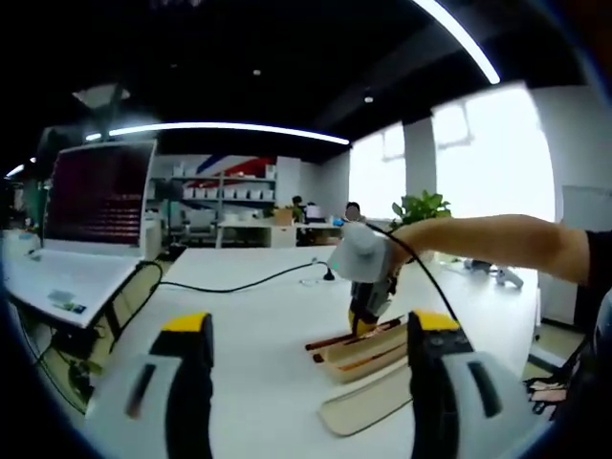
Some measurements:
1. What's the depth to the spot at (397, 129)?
2.96 metres, roughly.
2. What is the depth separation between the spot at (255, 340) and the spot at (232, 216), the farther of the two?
2.73 metres, approximately.
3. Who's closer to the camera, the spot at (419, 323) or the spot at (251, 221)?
The spot at (419, 323) is nearer the lens.
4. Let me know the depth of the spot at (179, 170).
Its depth is about 3.94 metres.
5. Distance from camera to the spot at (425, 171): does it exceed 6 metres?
no
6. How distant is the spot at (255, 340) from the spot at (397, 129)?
Just about 3.62 metres.
